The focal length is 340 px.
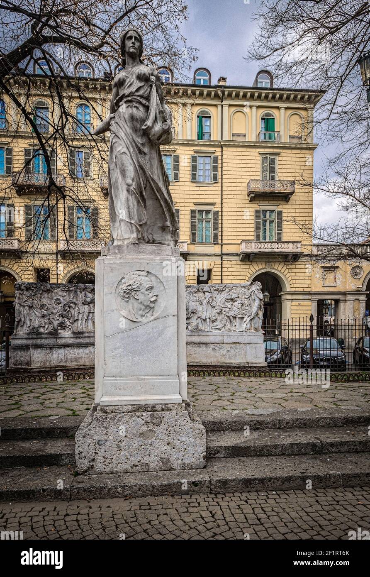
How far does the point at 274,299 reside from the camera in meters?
27.9

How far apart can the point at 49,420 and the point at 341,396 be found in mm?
4639

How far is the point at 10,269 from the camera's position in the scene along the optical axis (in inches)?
933

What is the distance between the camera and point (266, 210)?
2659cm

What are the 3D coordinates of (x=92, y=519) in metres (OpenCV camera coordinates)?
(-0.74, 1.86, 2.72)

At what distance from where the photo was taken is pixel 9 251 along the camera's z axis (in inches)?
918

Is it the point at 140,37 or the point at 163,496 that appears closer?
the point at 163,496

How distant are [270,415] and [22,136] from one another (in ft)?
27.6

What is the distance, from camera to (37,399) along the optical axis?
568 centimetres

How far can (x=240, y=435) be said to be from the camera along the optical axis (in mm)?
3955

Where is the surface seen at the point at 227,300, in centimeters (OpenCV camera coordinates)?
(118, 33, 935)

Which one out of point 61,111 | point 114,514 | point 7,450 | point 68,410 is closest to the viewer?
point 114,514

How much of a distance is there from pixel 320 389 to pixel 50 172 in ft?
24.4

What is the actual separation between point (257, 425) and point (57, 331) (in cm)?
641

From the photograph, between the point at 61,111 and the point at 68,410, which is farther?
the point at 61,111

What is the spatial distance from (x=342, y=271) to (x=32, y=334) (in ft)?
78.7

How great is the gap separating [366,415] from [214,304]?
213 inches

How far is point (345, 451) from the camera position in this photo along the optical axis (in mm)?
3744

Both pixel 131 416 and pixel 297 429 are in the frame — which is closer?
pixel 131 416

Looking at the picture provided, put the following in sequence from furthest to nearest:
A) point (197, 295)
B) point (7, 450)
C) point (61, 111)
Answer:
1. point (197, 295)
2. point (61, 111)
3. point (7, 450)

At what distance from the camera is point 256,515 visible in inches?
109

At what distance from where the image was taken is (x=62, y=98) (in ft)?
26.7

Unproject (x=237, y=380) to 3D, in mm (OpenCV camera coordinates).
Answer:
(1173, 2028, 7492)
